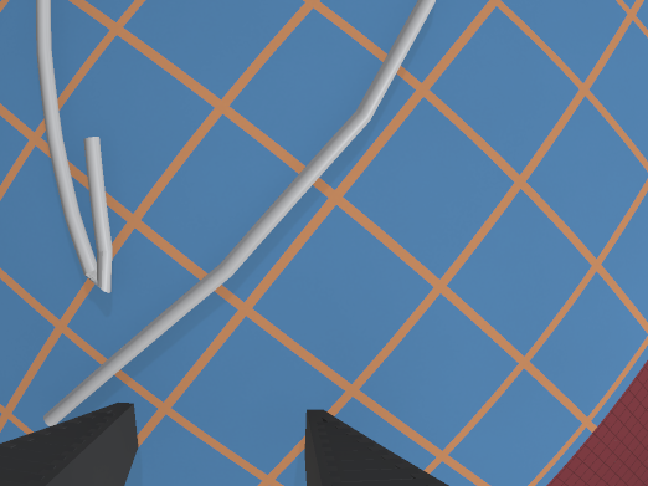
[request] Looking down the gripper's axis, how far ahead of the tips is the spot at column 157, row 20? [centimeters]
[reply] Approximately 0.7 centimeters.
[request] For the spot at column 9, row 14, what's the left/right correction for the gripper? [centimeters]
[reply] Maybe 5.6 centimeters to the left.
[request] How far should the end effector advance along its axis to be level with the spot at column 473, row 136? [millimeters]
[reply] That'd be 7 millimeters.
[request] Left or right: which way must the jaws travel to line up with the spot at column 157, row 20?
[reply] It's left for the spot at column 157, row 20.
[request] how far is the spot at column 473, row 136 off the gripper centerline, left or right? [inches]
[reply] That's 2.4 inches to the right.
